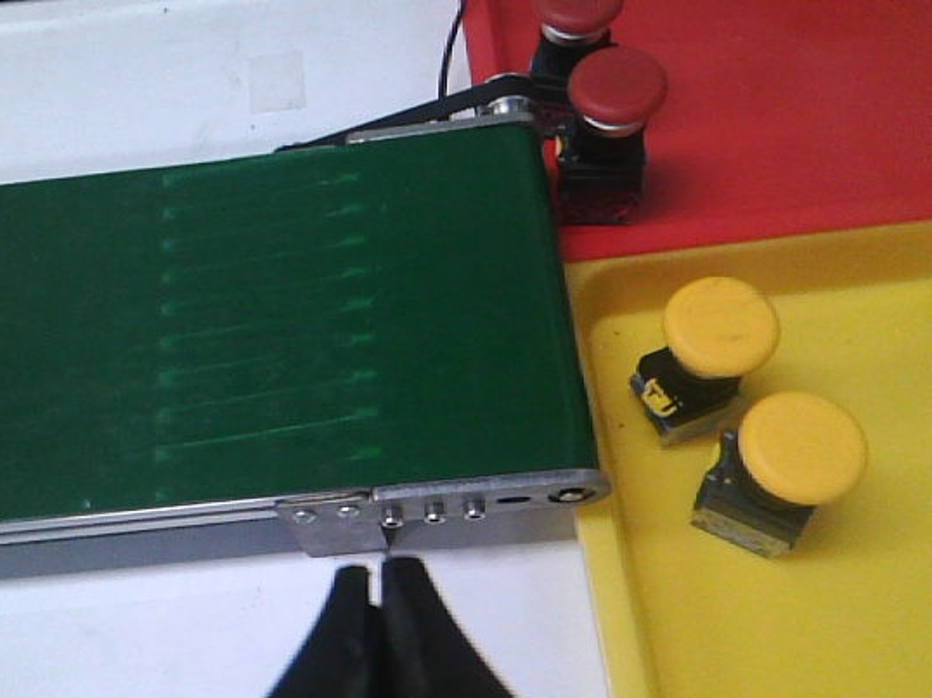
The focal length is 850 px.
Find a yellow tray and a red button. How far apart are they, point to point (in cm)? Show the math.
Yellow tray: pixel (771, 679), depth ≈ 31.3 cm
Red button: pixel (617, 85), depth ≈ 33.4 cm
Offset across the image ≈ 22.9 cm
Depth offset = 33.4 - 31.3 = 2.1 cm
Total distance = √(offset across the image² + depth offset²) = √(22.9² + 2.1²) = 23.0 cm
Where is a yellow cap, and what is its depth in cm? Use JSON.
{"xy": [802, 449], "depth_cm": 27.0}
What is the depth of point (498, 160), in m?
0.338
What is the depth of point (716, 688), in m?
0.314
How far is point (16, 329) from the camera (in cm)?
32.9
